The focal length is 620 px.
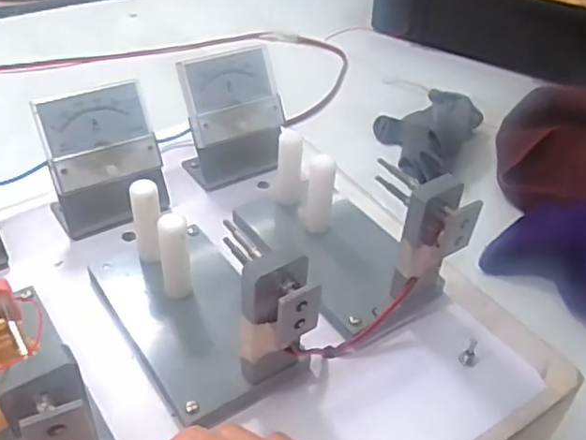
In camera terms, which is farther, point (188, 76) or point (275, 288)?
point (188, 76)

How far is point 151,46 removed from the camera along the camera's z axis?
2.403 ft

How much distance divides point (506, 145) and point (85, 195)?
40.6 centimetres

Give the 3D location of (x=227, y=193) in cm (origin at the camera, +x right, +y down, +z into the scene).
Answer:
(-4.5, -1.8, 42.6)

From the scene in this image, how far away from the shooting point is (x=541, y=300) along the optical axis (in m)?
0.454

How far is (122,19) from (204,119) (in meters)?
0.460

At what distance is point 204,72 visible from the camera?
39.9 centimetres

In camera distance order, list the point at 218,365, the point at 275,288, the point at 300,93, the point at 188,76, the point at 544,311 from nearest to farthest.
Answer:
the point at 275,288 → the point at 218,365 → the point at 188,76 → the point at 544,311 → the point at 300,93

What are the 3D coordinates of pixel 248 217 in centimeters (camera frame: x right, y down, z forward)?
(-2.8, -0.1, 38.9)

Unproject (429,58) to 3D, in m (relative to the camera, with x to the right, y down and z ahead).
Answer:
(0.163, -0.193, 0.745)

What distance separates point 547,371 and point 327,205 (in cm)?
14.8

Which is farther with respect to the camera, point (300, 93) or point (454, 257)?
point (300, 93)

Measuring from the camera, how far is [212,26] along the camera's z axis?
78.2cm

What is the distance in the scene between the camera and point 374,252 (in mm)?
369

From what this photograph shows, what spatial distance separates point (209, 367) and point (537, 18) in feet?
1.820

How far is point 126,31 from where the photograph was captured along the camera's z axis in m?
0.767

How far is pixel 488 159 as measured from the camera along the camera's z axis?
59.2 cm

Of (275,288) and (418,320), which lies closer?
(275,288)

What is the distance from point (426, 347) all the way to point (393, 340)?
0.018 meters

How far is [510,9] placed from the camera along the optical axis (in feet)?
2.218

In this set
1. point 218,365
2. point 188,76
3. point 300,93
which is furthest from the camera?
point 300,93

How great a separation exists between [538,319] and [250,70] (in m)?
0.268

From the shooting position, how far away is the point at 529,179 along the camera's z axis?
59.1 centimetres
